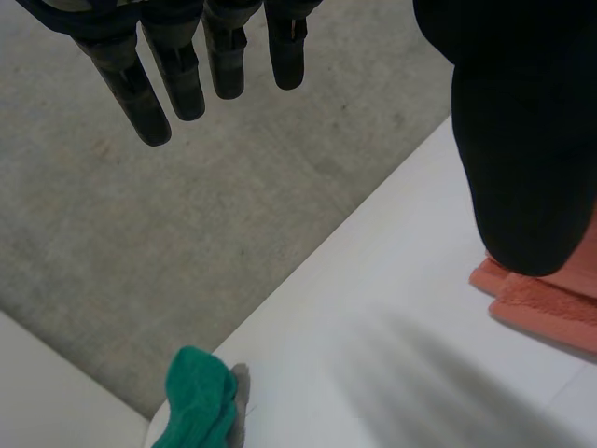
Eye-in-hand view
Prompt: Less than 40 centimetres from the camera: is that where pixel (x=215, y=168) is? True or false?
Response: false

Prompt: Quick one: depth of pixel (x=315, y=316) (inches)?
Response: about 20.3 inches

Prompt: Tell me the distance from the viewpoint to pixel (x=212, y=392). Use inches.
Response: about 16.7 inches

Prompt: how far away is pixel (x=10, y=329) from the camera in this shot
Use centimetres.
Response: about 60.8 centimetres

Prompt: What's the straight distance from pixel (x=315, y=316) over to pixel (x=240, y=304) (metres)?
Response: about 0.259 metres

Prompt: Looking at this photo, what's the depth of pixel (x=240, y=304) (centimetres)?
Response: about 73.0 centimetres

